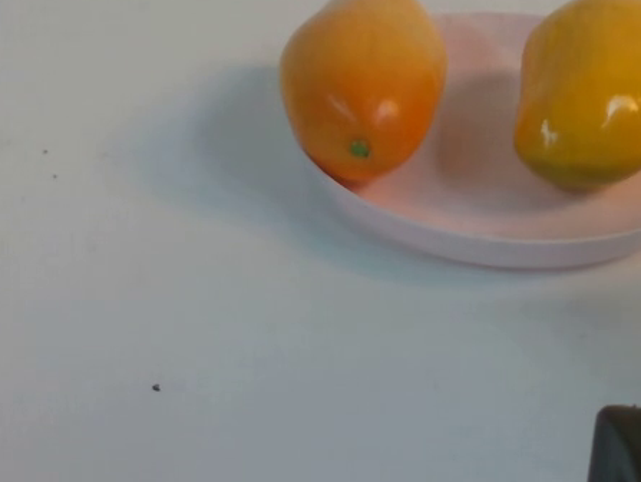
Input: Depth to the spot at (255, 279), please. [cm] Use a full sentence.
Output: The range from the camera to the spot at (255, 279) is 32.2 centimeters.
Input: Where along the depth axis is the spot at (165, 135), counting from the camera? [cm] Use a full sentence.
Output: The distance between the lens and the spot at (165, 135) is 39.9 centimeters.
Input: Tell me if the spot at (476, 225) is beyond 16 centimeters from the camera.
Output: yep
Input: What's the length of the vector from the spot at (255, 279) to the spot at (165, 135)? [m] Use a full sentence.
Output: The spot at (255, 279) and the spot at (165, 135) sit about 0.108 meters from each other.
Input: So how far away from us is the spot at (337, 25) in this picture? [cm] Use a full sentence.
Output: The distance between the lens and the spot at (337, 25) is 34.5 centimeters.
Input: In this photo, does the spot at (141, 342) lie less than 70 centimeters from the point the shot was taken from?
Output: yep
